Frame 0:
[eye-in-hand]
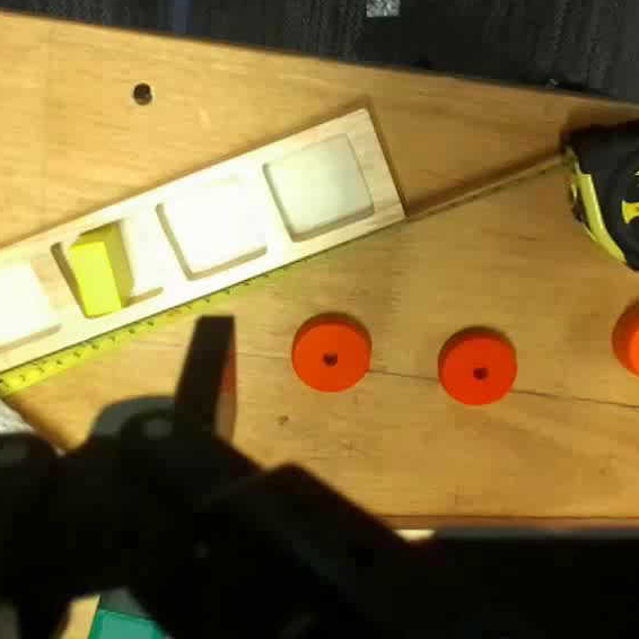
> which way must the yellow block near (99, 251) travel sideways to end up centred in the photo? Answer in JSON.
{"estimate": "right"}
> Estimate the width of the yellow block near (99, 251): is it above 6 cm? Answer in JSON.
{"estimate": false}
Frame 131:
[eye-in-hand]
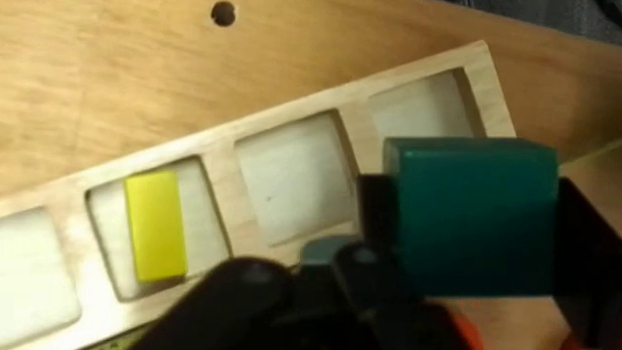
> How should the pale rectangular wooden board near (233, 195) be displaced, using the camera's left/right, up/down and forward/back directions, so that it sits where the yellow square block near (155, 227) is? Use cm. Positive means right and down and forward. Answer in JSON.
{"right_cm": -2.0, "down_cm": 0.8, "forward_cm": -2.3}
